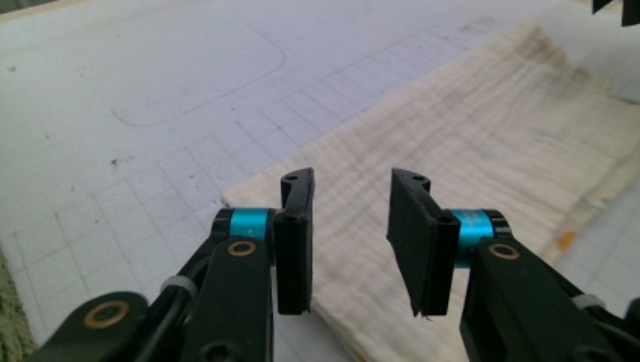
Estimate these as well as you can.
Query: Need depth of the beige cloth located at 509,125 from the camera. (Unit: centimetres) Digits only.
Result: 23.8
